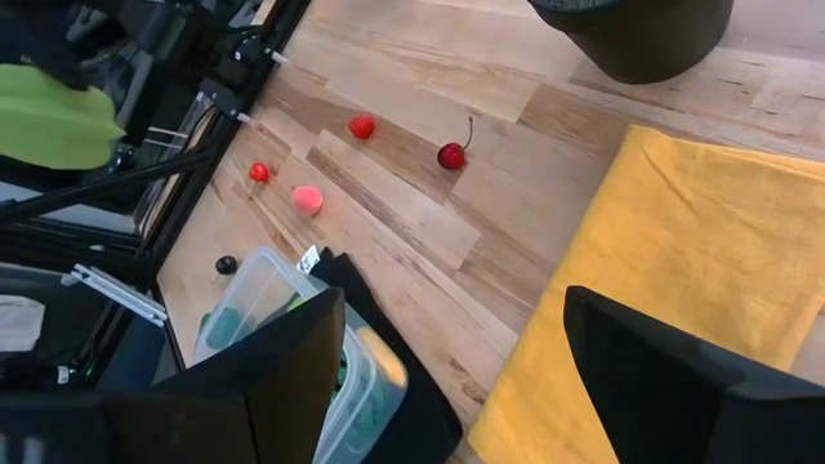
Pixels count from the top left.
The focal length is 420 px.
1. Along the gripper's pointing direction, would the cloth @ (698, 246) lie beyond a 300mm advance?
no
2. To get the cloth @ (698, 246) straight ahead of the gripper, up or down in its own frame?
down
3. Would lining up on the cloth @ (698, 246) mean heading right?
yes
